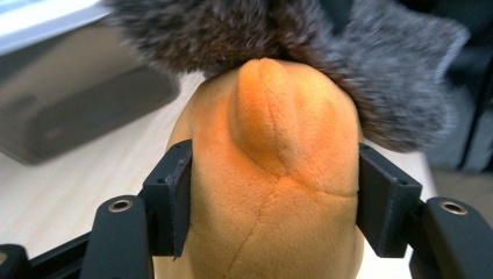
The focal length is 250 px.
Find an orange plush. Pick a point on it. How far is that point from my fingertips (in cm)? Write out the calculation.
Where the fingertips would meet: at (267, 156), depth: about 11.4 cm
Orange plush: at (268, 120), depth: about 6.9 cm
Forward = object depth - fingertip depth = 6.9 - 11.4 = -4.5 cm
Right of the fingertips: about -0.4 cm
Down from the fingertips: about -1.3 cm
Total distance = sqrt(forward^2 + right^2 + down^2) = sqrt((-4.5)^2 + (-0.4)^2 + (-1.3)^2) = 4.7 cm
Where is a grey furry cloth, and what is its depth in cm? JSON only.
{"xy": [385, 58], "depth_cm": 10.2}
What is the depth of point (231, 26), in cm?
8.6
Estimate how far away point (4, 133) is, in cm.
23.9
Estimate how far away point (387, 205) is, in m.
0.069
